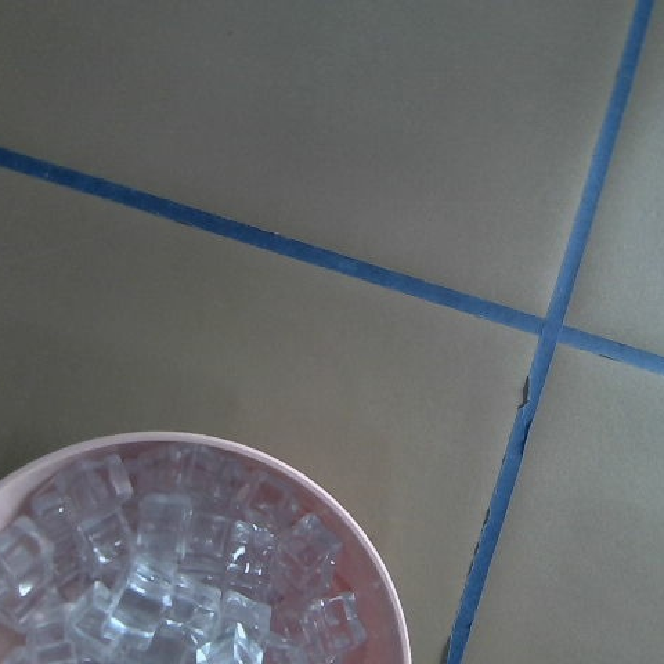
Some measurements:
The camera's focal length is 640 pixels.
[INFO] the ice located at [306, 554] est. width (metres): 0.03
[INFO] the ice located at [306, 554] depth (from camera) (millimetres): 299
